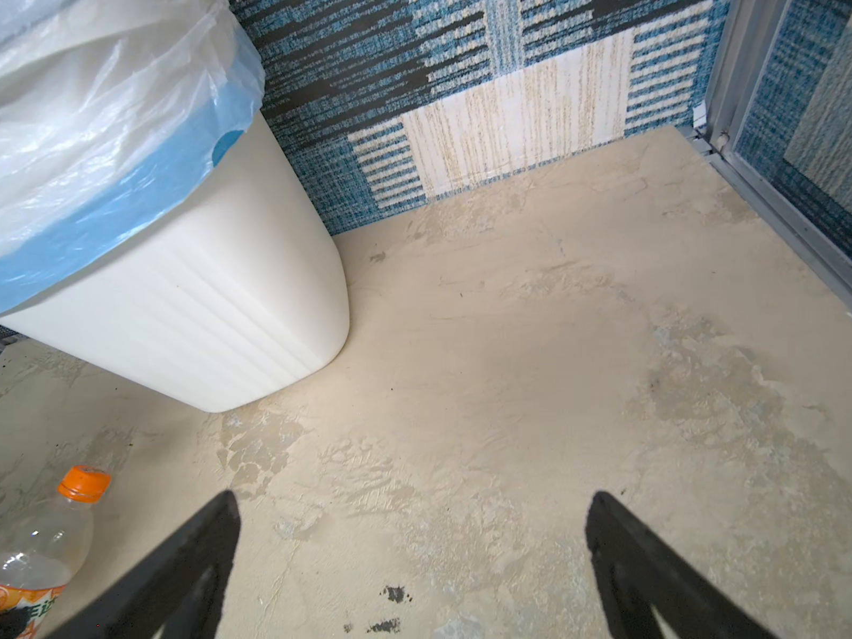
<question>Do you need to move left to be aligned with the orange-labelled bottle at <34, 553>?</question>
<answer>yes</answer>
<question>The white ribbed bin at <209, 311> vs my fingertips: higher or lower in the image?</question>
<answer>Higher.</answer>
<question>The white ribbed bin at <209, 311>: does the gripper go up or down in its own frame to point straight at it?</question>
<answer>Down.</answer>
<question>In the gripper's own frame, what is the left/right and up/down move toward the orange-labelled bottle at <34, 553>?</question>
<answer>284 millimetres left, 185 millimetres down.</answer>
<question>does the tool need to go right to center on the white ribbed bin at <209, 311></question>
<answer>no</answer>
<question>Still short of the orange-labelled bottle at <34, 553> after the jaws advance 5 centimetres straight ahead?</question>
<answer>yes</answer>
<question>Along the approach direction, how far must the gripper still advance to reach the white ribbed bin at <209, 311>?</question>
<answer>Roughly 181 millimetres.</answer>
